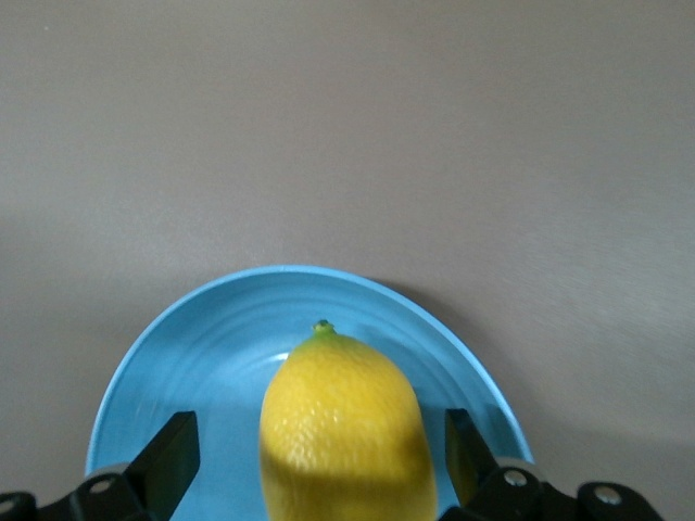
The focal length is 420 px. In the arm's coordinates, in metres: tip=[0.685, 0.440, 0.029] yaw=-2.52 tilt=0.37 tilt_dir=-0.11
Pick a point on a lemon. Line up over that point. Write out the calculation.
Lemon: pixel (345, 456)
Where the gripper would land: (322, 415)
Error right in the image ≈ 0.019 m
Error up in the image ≈ -0.005 m
Image right, in the arm's axes = (cos(yaw), sin(yaw)) = (cos(-2.52), sin(-2.52)) = (-0.813, -0.582)
Image up, in the arm's axes = (-sin(yaw), cos(yaw)) = (0.582, -0.813)
Move = error right × image right + error up × image up = 0.019 × (-0.813, -0.582) + (-0.005) × (0.582, -0.813) = (-0.018, -0.007) m
Goal = tip + move = (0.685, 0.440) + (-0.018, -0.007) = (0.667, 0.433) m
Length of the move = √((-0.018)² + (-0.007)²) = 0.019 m
Lined up before moving (within 0.02 m)? 0.019 < 0.02, so yes
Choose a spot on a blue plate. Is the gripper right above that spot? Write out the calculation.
Blue plate: pixel (209, 357)
Where the gripper would land: (322, 415)
Error right in the image ≈ -0.065 m
Error up in the image ≈ 0.019 m
Image right, in the arm's axes = (cos(yaw), sin(yaw)) = (cos(-2.52), sin(-2.52)) = (-0.813, -0.582)
Image up, in the arm's axes = (-sin(yaw), cos(yaw)) = (0.582, -0.813)
Move = error right × image right + error up × image up = -0.065 × (-0.813, -0.582) + 0.019 × (0.582, -0.813) = (0.064, 0.022) m
Goal = tip + move = (0.685, 0.440) + (0.064, 0.022) = (0.749, 0.462) m
Length of the move = √(0.064² + 0.022²) = 0.068 m
Lined up (within 0.02 m)? 0.068 ≥ 0.02, so no
